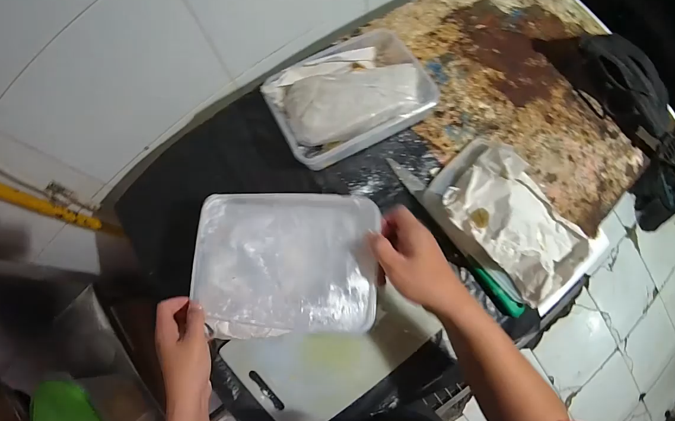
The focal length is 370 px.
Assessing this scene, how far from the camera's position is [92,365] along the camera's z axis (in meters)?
0.772

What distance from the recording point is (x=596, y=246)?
0.560 metres

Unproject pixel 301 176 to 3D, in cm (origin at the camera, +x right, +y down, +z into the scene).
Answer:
(-5.7, -5.5, 58.7)

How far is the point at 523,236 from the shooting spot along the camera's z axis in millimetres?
485

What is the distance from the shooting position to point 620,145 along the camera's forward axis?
57.1 cm

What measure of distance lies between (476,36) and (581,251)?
1.477 feet

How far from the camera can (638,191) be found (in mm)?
1512

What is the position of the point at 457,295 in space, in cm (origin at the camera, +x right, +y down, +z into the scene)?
(13.1, 9.1, 37.5)

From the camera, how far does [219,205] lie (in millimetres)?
481

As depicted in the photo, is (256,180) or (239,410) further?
(256,180)

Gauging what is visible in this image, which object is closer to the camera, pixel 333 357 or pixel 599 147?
pixel 333 357

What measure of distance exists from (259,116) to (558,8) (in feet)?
2.426

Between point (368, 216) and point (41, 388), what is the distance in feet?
2.747

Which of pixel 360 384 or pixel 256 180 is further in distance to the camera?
pixel 256 180

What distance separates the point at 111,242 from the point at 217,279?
81.1 centimetres

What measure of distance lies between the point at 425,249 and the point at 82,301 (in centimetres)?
97.7

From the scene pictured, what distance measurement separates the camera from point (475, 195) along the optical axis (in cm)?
51.2

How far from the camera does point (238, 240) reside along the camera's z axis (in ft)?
1.527

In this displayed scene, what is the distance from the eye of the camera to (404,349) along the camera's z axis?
1.664 ft

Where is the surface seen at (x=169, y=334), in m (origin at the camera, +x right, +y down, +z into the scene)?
(-0.206, 0.150, 0.395)

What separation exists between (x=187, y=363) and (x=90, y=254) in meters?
0.811
